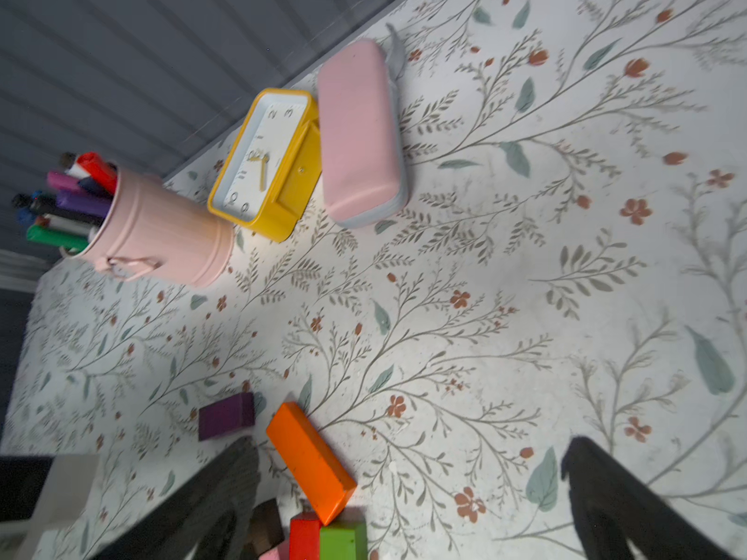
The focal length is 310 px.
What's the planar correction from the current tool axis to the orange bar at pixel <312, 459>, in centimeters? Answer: left by 8 cm; down by 14 cm
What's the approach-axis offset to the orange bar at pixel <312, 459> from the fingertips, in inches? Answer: 4 in
